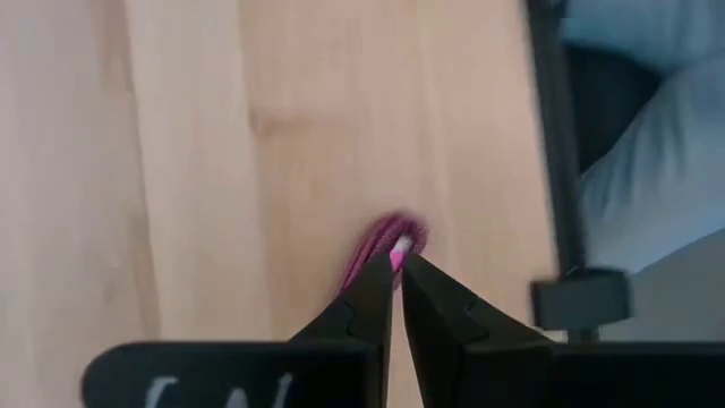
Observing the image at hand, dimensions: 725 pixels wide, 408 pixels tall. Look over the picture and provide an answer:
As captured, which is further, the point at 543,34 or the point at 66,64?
the point at 543,34

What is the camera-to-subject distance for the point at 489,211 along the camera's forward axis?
200 mm

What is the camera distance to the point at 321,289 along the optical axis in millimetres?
175

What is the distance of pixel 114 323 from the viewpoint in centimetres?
15.4

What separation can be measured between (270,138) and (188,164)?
1.50 inches

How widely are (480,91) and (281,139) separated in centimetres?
11.2

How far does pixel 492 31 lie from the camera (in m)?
0.207

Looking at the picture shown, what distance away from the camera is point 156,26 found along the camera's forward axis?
0.164 metres

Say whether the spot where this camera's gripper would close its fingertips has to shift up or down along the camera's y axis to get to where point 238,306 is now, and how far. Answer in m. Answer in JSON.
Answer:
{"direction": "down", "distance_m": 0.026}

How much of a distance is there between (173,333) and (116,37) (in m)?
0.132

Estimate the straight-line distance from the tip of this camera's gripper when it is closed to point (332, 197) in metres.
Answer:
0.078

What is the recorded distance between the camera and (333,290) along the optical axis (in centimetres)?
17.7

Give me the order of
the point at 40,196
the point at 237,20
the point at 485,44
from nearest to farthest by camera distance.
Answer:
the point at 40,196 < the point at 237,20 < the point at 485,44

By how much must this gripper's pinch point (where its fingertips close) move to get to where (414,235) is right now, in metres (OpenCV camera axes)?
(0.014, -0.005, 0.074)

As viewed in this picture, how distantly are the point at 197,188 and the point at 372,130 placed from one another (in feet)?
0.286

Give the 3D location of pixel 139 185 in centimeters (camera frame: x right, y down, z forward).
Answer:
(-9.9, -1.0, 15.9)

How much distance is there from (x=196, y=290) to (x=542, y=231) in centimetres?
18.2

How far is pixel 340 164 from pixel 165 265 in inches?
3.58

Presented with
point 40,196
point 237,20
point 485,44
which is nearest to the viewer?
point 40,196

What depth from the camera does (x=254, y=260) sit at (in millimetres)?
169

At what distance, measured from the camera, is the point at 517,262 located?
0.202 m

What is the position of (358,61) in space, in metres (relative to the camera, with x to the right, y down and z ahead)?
(-0.004, -0.074, 0.186)

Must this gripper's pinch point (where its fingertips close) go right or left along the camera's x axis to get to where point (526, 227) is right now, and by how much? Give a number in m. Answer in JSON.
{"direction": "right", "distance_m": 0.080}

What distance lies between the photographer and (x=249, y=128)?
172mm

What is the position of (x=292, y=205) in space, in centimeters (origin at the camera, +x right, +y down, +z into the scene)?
(-3.5, -0.1, 17.4)

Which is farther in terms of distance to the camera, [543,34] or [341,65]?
[543,34]
